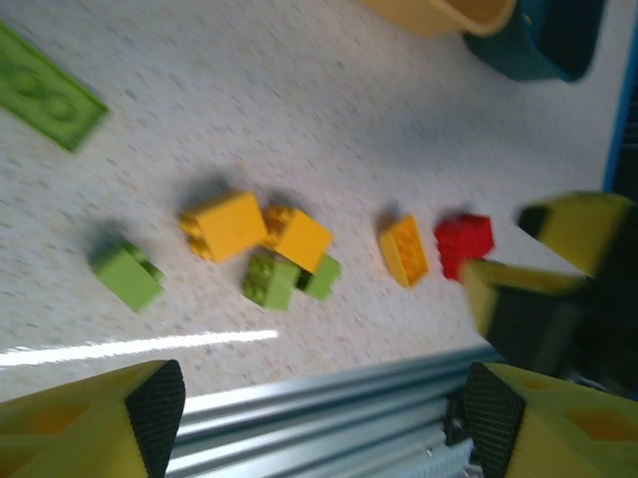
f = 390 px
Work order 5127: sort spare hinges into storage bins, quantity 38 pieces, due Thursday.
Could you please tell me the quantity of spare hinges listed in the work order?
The work order lists 38 pieces.
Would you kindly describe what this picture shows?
Several colourful toy building bricks lie scattered on a speckled surface, with two cups or bowls at the top and gripper fingers at the bottom edge.
I'd like the distance from the camera to the spot at (49, 89).
Approx. 18.8 centimeters.
distance left right from fingers to the spot at (49, 89)?
Left: 13.6 centimeters.
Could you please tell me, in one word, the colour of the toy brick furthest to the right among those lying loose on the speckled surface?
Red
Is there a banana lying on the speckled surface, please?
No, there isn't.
